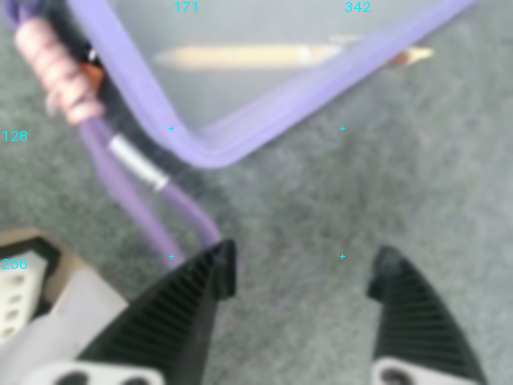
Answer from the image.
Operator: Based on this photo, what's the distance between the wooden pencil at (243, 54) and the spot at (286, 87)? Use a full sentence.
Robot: The wooden pencil at (243, 54) and the spot at (286, 87) are 28 mm apart.
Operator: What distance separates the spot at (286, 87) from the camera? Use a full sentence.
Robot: Judging by eye, the spot at (286, 87) is 197 mm from the camera.
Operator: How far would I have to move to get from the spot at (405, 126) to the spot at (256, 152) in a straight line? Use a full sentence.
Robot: Measured point to point, the spot at (405, 126) and the spot at (256, 152) are 92 mm apart.
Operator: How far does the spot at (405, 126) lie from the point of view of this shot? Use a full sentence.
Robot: The range from the camera to the spot at (405, 126) is 220 mm.
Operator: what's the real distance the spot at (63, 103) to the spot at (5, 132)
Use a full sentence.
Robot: The distance separating the spot at (63, 103) and the spot at (5, 132) is roughly 35 mm.
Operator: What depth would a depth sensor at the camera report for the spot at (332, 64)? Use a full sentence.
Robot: Looking through the camera, the spot at (332, 64) is about 195 mm away.
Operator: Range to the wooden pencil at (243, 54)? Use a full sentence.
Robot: The wooden pencil at (243, 54) sits 184 mm from the camera.
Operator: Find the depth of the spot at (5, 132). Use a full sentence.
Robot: The scene depth at the spot at (5, 132) is 171 mm.
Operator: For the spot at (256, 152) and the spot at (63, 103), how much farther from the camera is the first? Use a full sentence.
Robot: Along the optical axis, the spot at (256, 152) is offset behind the spot at (63, 103) by 41 mm.
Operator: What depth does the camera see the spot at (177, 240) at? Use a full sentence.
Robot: The distance between the camera and the spot at (177, 240) comes out to 201 mm.
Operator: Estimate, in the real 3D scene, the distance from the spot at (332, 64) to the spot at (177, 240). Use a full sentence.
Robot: The straight-line distance between the spot at (332, 64) and the spot at (177, 240) is 124 mm.
